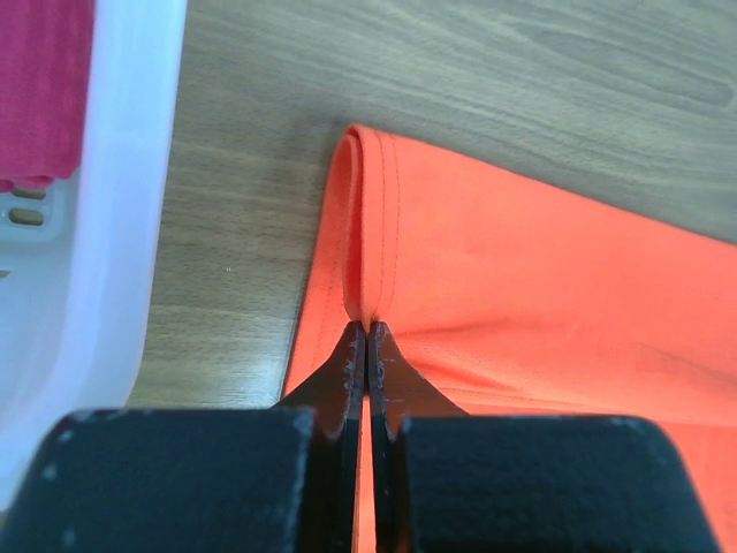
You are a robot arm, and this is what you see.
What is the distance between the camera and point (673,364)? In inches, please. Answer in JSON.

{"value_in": 9.5}

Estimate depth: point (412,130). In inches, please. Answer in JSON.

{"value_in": 8.1}

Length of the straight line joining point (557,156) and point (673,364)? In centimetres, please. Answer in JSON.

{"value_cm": 13.0}

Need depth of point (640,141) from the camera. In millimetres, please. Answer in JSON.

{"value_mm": 249}

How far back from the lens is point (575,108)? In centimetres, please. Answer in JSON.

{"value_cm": 23.2}

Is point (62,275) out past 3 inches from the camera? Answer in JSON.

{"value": true}

